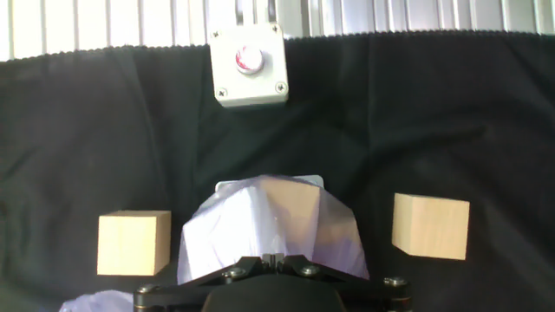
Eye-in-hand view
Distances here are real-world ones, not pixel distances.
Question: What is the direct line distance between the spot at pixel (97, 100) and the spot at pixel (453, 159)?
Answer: 42.4 centimeters.

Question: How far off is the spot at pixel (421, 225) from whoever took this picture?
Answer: 40.6 centimeters.

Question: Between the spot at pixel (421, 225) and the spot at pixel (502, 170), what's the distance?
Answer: 13.7 centimeters.

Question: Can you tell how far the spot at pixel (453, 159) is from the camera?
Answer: 46.1 centimeters.

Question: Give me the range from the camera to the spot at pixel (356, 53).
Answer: 46.8 centimeters.

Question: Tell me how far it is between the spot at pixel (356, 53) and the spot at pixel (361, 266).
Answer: 24.5 centimeters.

